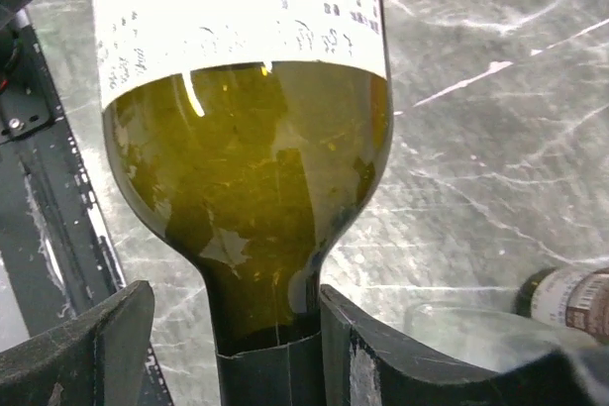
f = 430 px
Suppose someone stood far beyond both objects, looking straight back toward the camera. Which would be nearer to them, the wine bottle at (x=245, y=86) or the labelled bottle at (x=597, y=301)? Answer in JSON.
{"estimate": "the labelled bottle"}
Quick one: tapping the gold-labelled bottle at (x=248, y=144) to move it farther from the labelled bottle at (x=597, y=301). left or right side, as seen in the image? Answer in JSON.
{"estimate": "right"}
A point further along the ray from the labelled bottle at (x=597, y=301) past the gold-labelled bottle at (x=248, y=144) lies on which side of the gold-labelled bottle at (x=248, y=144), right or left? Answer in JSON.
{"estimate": "left"}
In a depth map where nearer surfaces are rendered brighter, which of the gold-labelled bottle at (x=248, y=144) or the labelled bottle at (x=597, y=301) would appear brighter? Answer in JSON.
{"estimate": "the gold-labelled bottle"}
